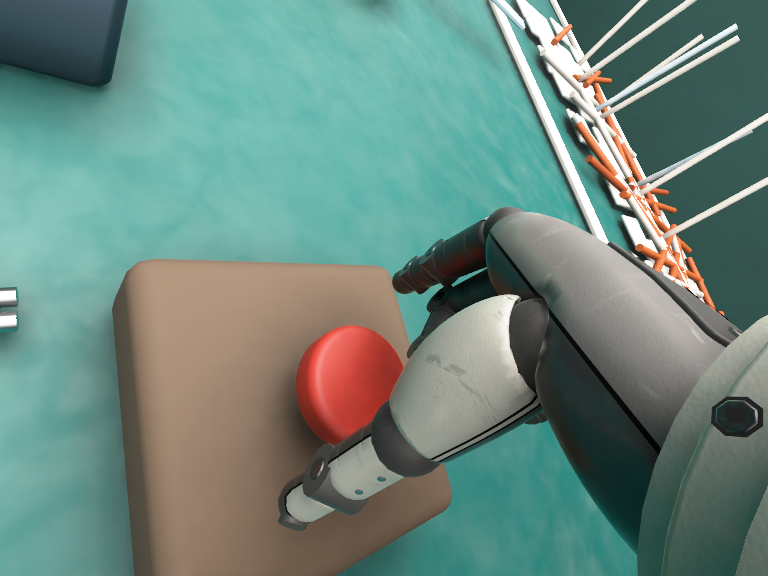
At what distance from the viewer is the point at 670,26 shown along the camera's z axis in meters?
1.847

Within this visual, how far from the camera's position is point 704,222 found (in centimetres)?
176.6

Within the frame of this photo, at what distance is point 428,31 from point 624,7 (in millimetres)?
2092

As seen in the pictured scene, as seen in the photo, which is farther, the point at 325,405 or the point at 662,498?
the point at 325,405

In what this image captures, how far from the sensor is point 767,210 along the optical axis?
5.305ft

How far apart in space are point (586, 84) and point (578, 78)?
0.057 metres

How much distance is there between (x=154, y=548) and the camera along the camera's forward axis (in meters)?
0.132

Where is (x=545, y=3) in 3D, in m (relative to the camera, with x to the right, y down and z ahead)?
(0.452, -0.796, 1.136)

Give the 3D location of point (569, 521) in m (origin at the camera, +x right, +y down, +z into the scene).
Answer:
(0.155, 0.195, 0.339)

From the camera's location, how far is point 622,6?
1991 mm

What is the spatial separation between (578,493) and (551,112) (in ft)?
2.190

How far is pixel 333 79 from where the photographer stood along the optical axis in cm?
36.7

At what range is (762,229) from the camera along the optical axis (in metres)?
1.629

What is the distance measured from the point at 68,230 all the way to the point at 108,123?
70mm

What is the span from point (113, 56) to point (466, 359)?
0.245 meters

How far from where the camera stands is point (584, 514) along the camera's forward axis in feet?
1.167

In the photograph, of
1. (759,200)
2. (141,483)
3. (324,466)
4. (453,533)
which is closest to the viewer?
(324,466)

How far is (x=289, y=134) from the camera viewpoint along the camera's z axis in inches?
12.00

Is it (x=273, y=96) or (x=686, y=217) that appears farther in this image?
(x=686, y=217)

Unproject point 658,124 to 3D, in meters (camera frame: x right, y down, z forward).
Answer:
(1.275, -0.760, 1.887)

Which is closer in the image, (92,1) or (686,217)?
(92,1)

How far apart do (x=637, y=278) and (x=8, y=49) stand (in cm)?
27.4

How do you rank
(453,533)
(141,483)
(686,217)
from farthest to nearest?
1. (686,217)
2. (453,533)
3. (141,483)
